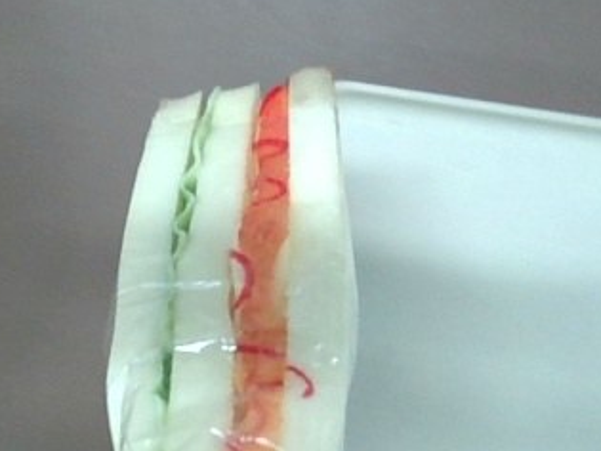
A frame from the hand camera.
Query: Give me the depth of point (264, 207). Answer in mm.
Result: 166 millimeters.
Query: Give me the depth of point (434, 236). Answer in mm.
Result: 327 millimeters.
Query: Give me the depth of the sandwich near (233, 377). Answer in mm.
Result: 141 millimeters.
Query: Give me the depth of point (35, 171). Answer in mm.
Result: 329 millimeters.
Query: Give me the depth of point (502, 27). Answer in mm.
Result: 316 millimeters.
Query: Give me the depth of point (435, 247). Answer in mm.
Result: 328 millimeters.
